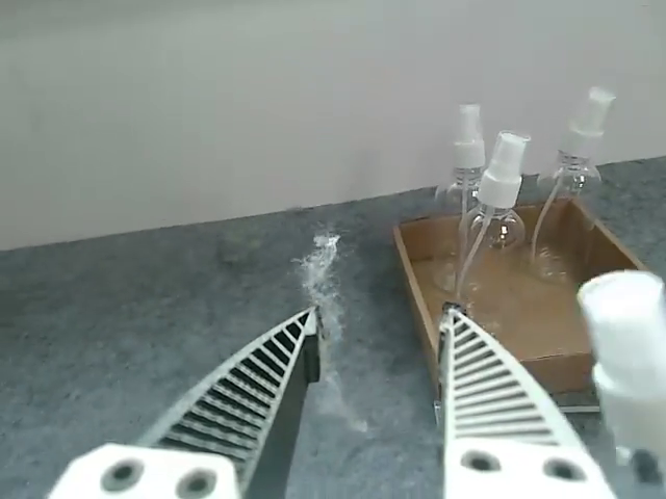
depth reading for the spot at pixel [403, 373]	32 cm
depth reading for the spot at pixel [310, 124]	45 cm
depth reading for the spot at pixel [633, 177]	48 cm
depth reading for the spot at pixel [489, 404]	9 cm
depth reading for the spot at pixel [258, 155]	47 cm
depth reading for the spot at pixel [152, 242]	49 cm
